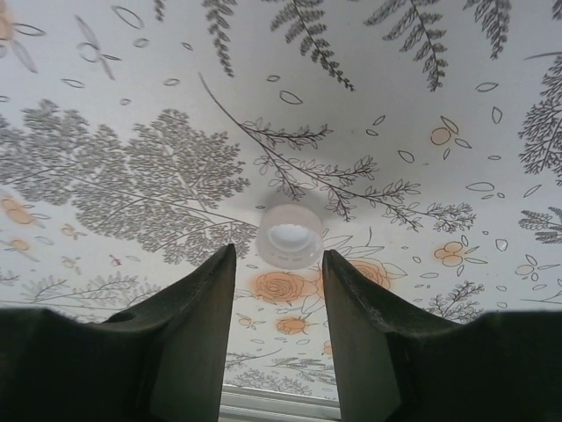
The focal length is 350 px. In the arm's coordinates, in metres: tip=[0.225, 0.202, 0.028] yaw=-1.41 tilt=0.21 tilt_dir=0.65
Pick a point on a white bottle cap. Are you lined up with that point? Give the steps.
White bottle cap: pixel (289, 233)
Where the gripper would land: (282, 229)
Offset right in the picture: about 0.004 m
Offset up in the picture: about -0.002 m
Picture right, in the arm's axes = (cos(yaw), sin(yaw)) = (cos(-1.41), sin(-1.41)) = (0.160, -0.987)
Picture up, in the arm's axes = (-sin(yaw), cos(yaw)) = (0.987, 0.160)
Move = offset right * picture right + offset up * picture up = 0.004 * (0.160, -0.987) + (-0.002) * (0.987, 0.160) = (-0.001, -0.004) m
Target = tip + move = (0.225, 0.202) + (-0.001, -0.004) = (0.224, 0.198) m
Distance to move = sqrt((-0.001)^2 + (-0.004)^2) = 0.004 m
Lined up (within 0.02 m)? 0.004 < 0.02, so yes
